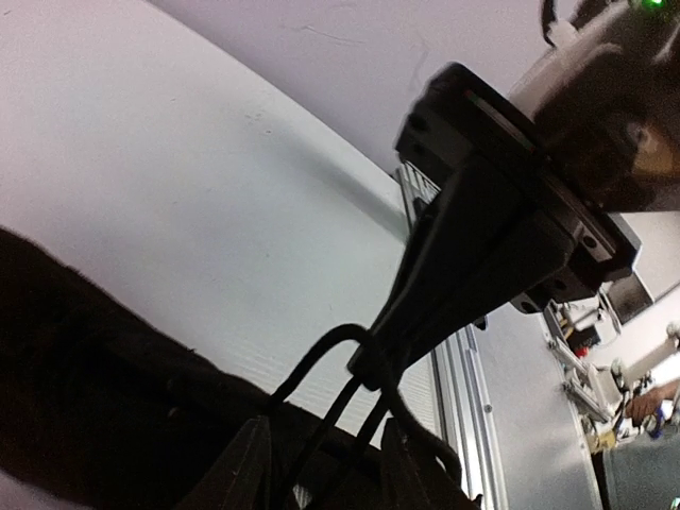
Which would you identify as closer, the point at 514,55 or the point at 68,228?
the point at 68,228

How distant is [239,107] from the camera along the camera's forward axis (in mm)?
425

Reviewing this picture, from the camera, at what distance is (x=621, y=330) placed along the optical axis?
3012 millimetres

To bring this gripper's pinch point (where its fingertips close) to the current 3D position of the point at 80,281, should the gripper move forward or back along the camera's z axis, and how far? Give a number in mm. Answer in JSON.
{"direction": "forward", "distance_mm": 34}

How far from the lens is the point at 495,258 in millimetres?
102

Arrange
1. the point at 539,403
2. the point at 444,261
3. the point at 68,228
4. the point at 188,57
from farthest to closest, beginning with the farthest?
the point at 539,403
the point at 188,57
the point at 68,228
the point at 444,261

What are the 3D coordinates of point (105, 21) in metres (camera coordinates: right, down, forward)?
(-0.286, -0.288, 0.335)

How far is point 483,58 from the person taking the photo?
1.735ft

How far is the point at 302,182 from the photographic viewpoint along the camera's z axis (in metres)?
0.419

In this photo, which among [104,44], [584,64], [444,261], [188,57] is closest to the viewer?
[584,64]

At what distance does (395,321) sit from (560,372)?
835 mm

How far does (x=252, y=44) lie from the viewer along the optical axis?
525mm

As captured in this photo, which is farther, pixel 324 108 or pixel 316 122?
pixel 324 108

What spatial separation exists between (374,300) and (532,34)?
53.6cm

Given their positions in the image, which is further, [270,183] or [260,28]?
[260,28]

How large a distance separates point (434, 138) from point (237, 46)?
21.26 inches

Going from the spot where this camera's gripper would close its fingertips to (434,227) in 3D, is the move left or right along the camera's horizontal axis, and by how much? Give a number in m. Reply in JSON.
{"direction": "right", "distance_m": 0.031}

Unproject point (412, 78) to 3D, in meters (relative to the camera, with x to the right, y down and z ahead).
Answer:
(0.139, -0.291, 0.562)

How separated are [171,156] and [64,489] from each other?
27.3 cm

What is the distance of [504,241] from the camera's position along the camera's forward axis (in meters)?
0.101

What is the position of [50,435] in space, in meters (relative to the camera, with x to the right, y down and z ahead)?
(-0.090, 0.060, 0.081)

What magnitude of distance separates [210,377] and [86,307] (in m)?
0.054

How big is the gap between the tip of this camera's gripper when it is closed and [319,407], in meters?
0.166

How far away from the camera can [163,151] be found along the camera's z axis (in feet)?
0.950

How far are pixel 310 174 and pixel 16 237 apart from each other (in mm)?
359

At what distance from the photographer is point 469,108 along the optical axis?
0.107 meters

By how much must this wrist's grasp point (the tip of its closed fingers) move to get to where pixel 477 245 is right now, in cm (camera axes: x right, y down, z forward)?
(4.4, -5.3, 0.9)
